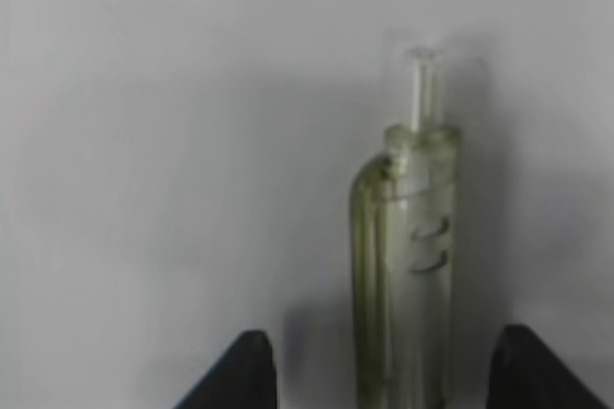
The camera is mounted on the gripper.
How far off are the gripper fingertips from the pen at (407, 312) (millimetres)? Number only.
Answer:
15
